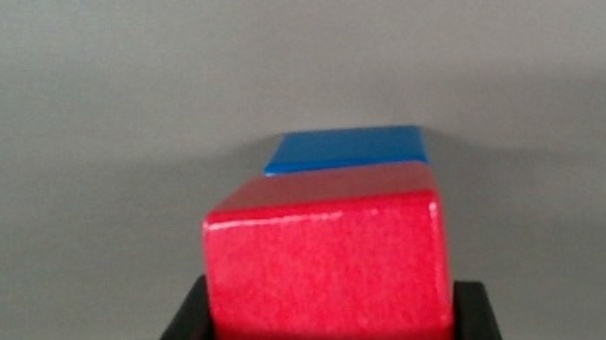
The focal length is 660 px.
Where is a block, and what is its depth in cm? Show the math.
Pixel: (327, 272)
Edges: (214, 316), (449, 292)
Span in pixels = √((449 − 214)² + (316 − 292)²) = 236 px
Physical span ≈ 4.9 cm
Depth = focal length × physical span / span in pixels = 660 × 4.9 / 236 = 13.7 cm
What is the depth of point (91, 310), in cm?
24.8
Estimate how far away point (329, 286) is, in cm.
13.6
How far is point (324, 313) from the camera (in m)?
0.136
